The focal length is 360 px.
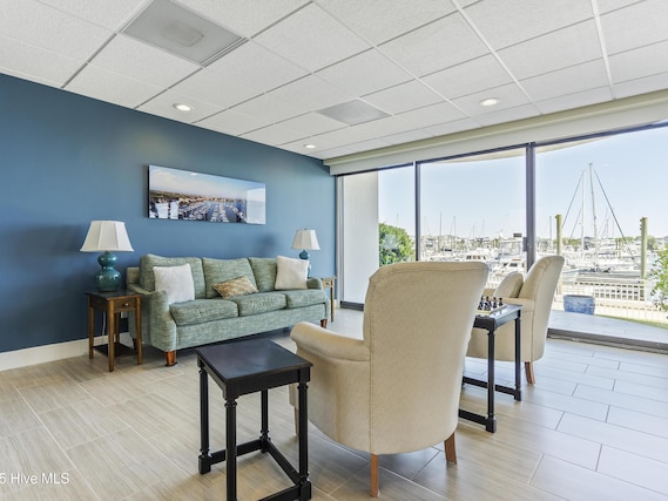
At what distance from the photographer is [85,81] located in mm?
3307

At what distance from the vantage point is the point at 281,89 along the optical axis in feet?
11.3

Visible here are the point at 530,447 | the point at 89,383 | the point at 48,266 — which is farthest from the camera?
the point at 48,266

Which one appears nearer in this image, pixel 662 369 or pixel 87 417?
pixel 87 417

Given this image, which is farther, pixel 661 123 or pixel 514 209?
pixel 514 209

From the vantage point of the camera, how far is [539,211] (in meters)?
4.49

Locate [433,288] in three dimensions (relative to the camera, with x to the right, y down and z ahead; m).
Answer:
(0.41, 0.15, 1.47)

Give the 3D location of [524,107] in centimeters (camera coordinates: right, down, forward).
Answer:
(204, -154, 387)

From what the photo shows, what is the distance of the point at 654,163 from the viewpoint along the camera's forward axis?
3860mm

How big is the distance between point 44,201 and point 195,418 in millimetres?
2655

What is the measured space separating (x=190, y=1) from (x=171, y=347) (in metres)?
2.71

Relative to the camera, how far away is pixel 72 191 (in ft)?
11.9

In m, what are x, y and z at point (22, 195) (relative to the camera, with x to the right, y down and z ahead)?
(-2.83, -0.50, 3.35)

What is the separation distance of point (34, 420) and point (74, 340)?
59.9 inches

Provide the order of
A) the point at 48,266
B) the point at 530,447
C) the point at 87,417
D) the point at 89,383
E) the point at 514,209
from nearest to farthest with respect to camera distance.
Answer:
the point at 530,447 < the point at 87,417 < the point at 89,383 < the point at 48,266 < the point at 514,209

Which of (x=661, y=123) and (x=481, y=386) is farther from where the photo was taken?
(x=661, y=123)

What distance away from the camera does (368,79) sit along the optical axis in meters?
3.20

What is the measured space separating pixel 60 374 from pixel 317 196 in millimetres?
4234

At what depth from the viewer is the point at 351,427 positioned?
1623 millimetres

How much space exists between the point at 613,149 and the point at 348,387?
4.33 metres

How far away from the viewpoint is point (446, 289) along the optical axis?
4.92ft

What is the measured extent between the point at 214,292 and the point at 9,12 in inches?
114

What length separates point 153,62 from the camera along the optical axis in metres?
2.94
